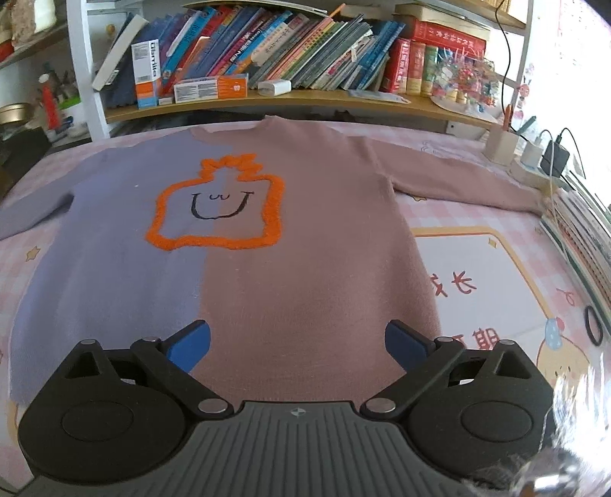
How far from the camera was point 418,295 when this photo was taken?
8.30 inches

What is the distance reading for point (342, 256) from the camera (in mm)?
242

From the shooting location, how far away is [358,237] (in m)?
0.259

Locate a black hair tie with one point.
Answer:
(594, 325)

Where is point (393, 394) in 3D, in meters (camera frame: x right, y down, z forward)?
(0.023, 0.034, 0.060)

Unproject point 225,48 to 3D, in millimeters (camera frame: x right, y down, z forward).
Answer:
(-142, -412, 447)

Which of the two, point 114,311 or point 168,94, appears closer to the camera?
point 114,311

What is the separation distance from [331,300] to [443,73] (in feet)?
1.870

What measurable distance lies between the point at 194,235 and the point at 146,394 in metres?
0.215

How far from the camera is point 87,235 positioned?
0.824ft

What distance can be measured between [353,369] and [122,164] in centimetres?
40.4

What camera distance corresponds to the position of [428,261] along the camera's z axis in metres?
0.251

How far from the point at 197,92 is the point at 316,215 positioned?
388 millimetres

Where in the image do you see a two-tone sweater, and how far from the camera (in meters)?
(290, 260), 0.237 meters

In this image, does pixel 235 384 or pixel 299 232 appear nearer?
pixel 235 384

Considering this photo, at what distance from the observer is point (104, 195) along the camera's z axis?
1.004ft

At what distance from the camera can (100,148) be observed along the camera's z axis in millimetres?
431

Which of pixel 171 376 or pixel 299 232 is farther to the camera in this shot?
pixel 299 232

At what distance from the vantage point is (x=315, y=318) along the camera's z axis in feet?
0.652
